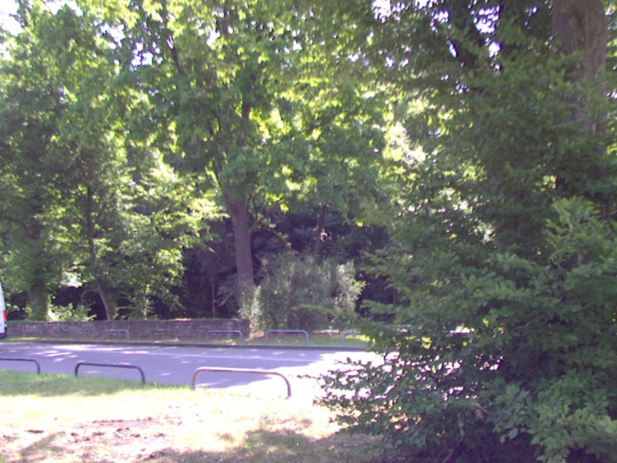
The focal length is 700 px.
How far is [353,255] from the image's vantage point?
42.2 m

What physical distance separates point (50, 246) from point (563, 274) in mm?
31637

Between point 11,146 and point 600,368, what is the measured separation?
36.4 metres

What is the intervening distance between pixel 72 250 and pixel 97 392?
2311 centimetres

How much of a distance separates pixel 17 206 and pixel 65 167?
27.6ft

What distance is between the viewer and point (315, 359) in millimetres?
17086

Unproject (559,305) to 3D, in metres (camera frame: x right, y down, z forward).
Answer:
(1.43, 0.42, 4.06)

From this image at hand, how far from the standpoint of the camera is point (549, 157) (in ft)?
15.9

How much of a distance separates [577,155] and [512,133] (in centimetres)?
51

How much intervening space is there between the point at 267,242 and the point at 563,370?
41.1 m

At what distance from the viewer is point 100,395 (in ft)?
31.2

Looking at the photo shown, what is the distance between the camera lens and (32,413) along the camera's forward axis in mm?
7954

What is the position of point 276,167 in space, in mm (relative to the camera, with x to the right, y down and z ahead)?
(-1142, -2123, 24738)

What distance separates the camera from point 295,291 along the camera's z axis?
1043 inches

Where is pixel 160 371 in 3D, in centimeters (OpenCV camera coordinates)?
(-324, 296, 1495)

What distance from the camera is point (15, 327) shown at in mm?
21023

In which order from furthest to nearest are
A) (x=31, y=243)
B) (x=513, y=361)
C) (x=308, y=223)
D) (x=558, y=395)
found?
(x=308, y=223) > (x=31, y=243) > (x=513, y=361) > (x=558, y=395)

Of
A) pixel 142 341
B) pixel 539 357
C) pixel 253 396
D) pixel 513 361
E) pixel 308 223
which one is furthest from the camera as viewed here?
pixel 308 223

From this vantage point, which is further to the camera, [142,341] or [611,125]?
[142,341]

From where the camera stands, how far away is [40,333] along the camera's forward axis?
31.9 metres

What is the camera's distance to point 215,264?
38.7 meters

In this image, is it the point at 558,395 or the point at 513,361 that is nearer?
the point at 558,395
